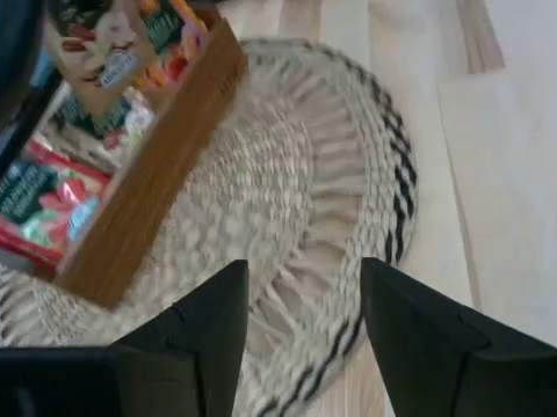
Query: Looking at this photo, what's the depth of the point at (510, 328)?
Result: 7 cm
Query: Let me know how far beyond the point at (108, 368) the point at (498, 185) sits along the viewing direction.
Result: 17 cm
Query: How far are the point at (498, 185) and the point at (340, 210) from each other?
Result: 9 cm
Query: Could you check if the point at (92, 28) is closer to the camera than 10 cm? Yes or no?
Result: no
